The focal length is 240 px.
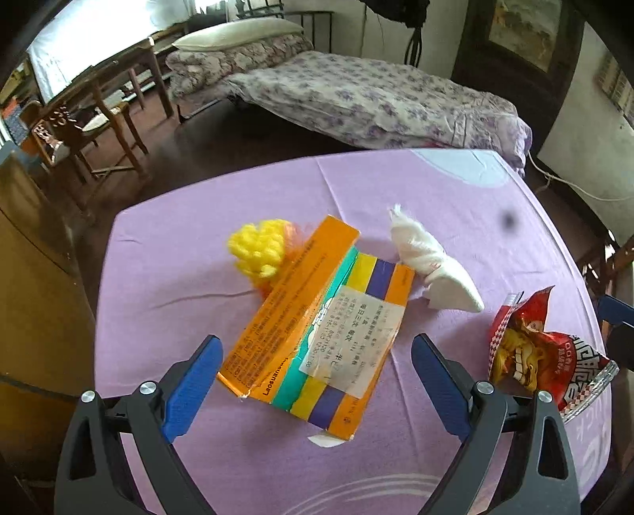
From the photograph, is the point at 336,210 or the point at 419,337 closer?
the point at 419,337

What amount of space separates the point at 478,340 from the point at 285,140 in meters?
1.140

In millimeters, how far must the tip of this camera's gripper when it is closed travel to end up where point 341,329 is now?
14

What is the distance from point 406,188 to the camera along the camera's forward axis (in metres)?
0.195

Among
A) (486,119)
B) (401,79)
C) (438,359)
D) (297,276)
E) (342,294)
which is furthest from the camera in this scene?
(401,79)

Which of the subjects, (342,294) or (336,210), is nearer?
(342,294)

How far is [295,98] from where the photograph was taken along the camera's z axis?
2.211 feet

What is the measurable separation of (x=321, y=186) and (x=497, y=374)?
0.625ft

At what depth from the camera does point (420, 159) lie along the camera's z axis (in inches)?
8.61

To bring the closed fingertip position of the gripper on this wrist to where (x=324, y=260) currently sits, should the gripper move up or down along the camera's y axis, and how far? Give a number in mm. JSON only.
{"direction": "up", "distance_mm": 39}

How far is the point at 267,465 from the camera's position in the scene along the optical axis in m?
0.100

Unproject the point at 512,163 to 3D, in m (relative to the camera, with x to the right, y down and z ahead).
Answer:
(0.520, -0.283, 0.452)

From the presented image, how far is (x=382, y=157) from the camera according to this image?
0.216 m

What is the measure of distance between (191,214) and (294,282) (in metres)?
0.132

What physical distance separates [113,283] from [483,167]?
0.398 meters

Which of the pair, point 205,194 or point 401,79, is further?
point 401,79

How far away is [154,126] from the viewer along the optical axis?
1.279m

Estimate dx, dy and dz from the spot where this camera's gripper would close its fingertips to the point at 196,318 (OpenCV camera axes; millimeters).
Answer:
(-78, -3, 12)

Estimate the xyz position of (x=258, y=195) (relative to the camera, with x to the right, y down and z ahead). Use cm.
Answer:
(-5.0, -6.1, 19.1)

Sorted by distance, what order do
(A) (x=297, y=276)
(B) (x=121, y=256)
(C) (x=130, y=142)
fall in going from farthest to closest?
(C) (x=130, y=142), (B) (x=121, y=256), (A) (x=297, y=276)

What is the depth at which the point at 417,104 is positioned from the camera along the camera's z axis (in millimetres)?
572

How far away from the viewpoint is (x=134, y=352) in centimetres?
12.9

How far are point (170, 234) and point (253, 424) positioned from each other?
158 mm

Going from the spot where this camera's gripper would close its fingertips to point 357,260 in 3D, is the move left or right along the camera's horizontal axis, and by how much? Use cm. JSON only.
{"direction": "right", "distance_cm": 2.3}

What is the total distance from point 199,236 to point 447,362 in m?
0.180

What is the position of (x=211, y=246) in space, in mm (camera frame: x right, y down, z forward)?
(-79, -17, 168)

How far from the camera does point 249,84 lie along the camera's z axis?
2.393ft
